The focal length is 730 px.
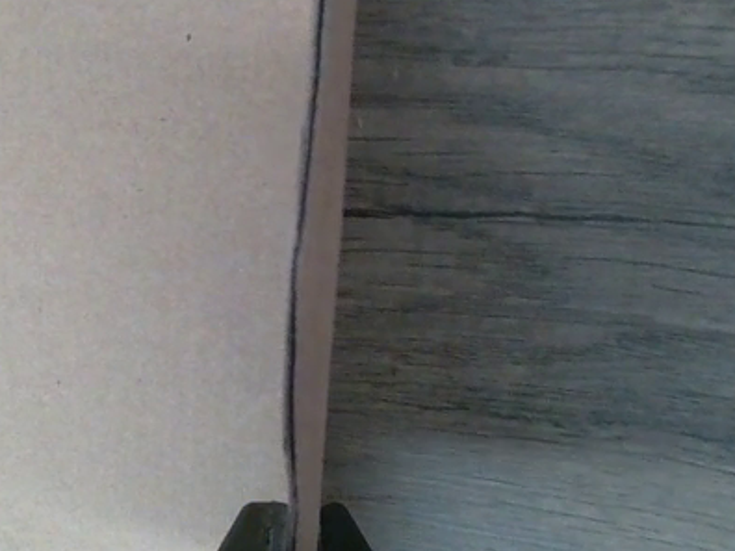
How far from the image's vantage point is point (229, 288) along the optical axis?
14.8 centimetres

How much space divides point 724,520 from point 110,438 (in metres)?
0.124

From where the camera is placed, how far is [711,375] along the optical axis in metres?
0.146

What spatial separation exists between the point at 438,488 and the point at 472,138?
72mm

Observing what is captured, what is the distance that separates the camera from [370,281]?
0.500ft

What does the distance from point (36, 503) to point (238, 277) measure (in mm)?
70

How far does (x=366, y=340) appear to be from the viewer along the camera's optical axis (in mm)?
152

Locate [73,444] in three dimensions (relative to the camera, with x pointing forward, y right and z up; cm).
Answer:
(15.4, -6.5, -3.8)

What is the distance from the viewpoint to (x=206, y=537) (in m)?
0.148

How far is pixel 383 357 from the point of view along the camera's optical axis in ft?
0.498

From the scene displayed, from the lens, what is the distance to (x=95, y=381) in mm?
154

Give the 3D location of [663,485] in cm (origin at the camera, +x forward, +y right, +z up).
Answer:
(14.6, 5.7, -4.1)

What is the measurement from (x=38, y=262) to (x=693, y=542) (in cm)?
14.7

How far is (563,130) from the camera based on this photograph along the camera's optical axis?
150 mm

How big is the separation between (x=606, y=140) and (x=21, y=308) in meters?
0.130

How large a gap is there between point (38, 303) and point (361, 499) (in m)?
0.083

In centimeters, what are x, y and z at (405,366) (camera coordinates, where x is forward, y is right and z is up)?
(15.1, 0.7, -1.9)

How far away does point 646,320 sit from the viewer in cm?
14.7
